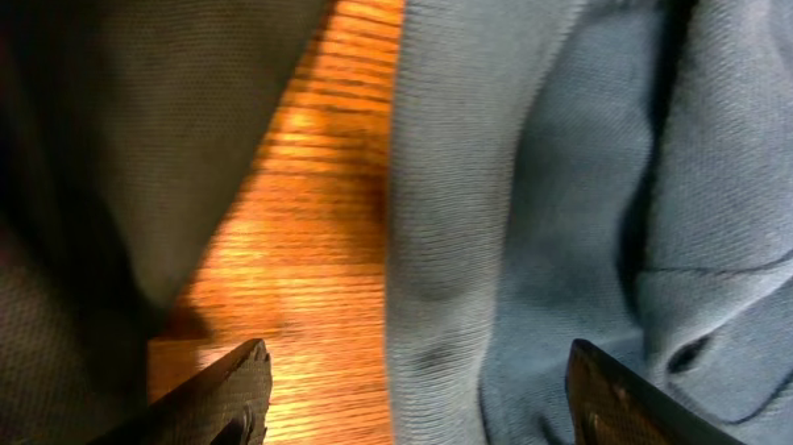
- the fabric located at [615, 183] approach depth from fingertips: 1.4 in
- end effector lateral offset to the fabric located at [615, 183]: 2.1 in to the right
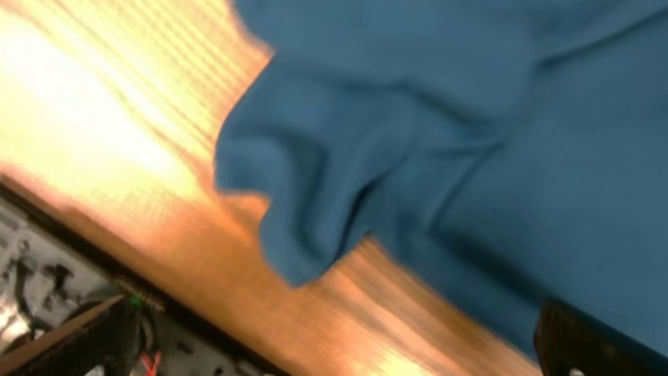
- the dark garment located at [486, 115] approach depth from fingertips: 8.2 in
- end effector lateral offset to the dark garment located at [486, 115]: 4.1 in to the right
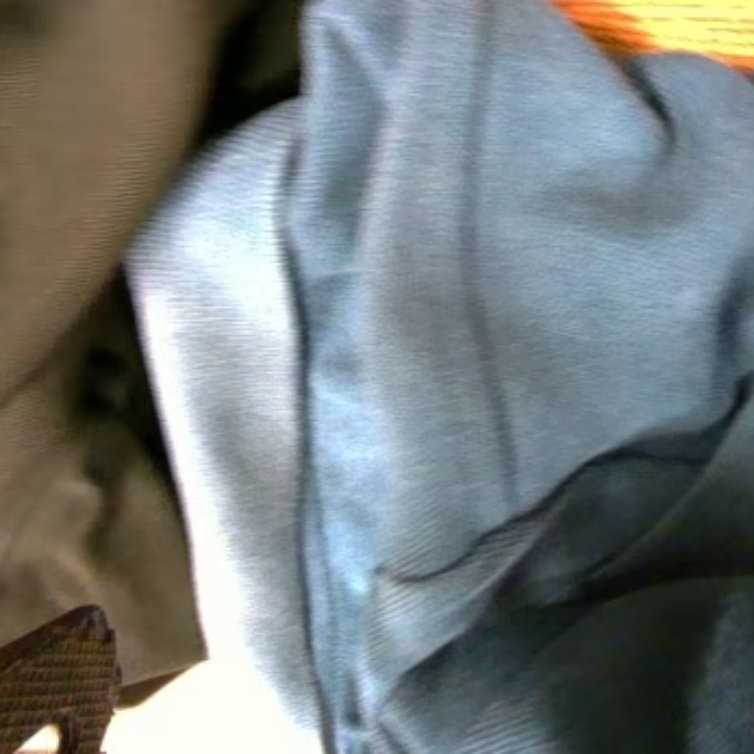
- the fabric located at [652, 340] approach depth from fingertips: 2.0 in
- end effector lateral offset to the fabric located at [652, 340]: 1.4 in to the right
